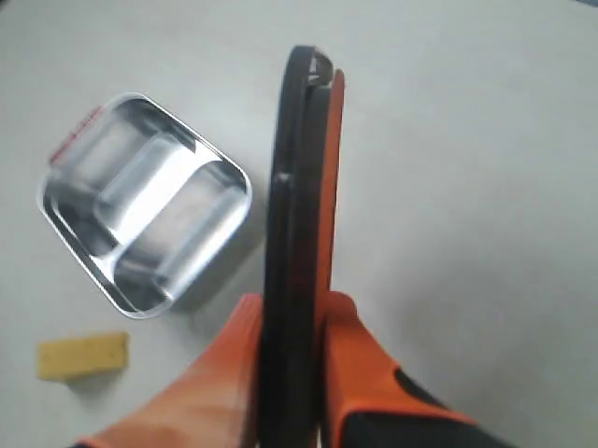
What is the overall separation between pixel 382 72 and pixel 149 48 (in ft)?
1.02

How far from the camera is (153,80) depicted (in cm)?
55.4

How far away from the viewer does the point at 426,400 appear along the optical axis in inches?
2.84

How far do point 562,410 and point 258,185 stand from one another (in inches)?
11.54

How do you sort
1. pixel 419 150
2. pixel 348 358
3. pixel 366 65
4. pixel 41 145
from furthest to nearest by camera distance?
1. pixel 41 145
2. pixel 366 65
3. pixel 419 150
4. pixel 348 358

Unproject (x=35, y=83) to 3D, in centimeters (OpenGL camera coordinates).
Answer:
(-36.3, 16.8, -64.5)

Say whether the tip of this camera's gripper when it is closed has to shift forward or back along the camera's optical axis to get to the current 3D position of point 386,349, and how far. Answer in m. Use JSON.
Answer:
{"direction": "forward", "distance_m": 0.224}

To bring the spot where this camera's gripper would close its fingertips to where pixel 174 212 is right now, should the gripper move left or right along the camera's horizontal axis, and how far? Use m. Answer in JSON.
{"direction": "left", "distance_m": 0.110}

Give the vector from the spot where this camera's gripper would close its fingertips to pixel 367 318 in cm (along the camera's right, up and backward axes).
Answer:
(5.5, -5.7, -23.7)

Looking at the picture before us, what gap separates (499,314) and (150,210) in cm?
33.5

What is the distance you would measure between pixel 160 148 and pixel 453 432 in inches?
18.44

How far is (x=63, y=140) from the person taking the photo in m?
0.57

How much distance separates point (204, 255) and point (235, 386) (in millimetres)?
364

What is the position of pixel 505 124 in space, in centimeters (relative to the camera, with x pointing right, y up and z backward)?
(16.6, 6.4, -37.2)

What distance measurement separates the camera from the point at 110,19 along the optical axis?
635mm

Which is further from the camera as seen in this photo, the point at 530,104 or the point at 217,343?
the point at 530,104

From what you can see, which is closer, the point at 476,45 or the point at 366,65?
the point at 476,45

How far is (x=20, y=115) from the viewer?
2.061 feet

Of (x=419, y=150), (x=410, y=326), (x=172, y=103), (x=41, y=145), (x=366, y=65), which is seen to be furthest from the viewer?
(x=41, y=145)

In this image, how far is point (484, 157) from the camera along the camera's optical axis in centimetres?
36.9

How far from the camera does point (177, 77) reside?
21.29 inches

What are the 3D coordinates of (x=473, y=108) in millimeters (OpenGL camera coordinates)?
(147, 80, -388)

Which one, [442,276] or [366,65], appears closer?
[442,276]

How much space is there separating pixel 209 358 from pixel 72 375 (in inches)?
15.00

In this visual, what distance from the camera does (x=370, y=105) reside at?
0.43m

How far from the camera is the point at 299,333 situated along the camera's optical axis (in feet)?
0.32

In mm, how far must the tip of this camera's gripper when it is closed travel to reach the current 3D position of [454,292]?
252
